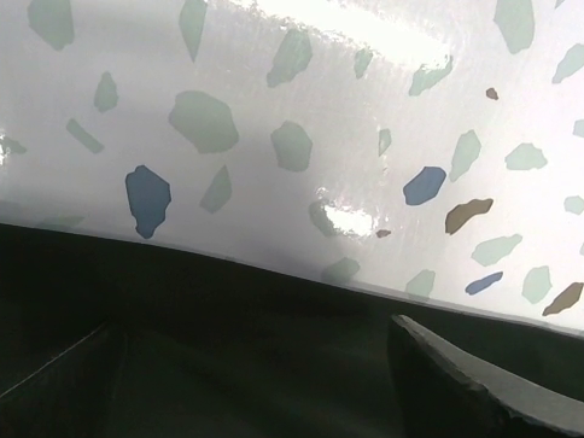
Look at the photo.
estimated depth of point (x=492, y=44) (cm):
14.5
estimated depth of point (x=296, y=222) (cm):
15.0
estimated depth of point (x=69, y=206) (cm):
12.9
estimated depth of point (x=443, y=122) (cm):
15.1
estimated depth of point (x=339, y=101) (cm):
13.9
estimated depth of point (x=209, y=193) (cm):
13.9
